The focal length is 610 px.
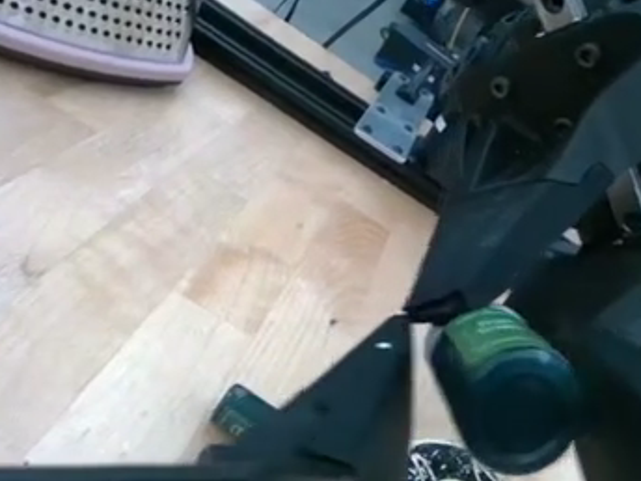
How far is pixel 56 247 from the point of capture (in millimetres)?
310

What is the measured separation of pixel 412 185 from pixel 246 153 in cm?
14.5

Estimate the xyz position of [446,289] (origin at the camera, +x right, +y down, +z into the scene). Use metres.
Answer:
(0.023, 0.009, 0.108)

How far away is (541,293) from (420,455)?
0.16 m

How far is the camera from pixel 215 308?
1.066 ft

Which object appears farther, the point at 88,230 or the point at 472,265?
the point at 88,230

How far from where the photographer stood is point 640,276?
12.7cm

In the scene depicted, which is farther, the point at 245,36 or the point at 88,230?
the point at 245,36

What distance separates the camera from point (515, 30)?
0.15 metres

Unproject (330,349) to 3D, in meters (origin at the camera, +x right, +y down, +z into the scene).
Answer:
(0.007, 0.060, 0.341)

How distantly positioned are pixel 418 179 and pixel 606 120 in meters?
0.39

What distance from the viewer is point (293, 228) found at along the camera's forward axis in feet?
1.33

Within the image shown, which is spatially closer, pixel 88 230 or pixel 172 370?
pixel 172 370

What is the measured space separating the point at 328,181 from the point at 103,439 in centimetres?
26.2

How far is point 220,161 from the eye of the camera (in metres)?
0.42

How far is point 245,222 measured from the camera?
38.5cm

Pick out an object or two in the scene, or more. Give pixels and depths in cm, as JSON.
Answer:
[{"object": "small dark green bottle", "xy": [502, 390], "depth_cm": 8.0}]

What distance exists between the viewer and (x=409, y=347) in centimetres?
9.1
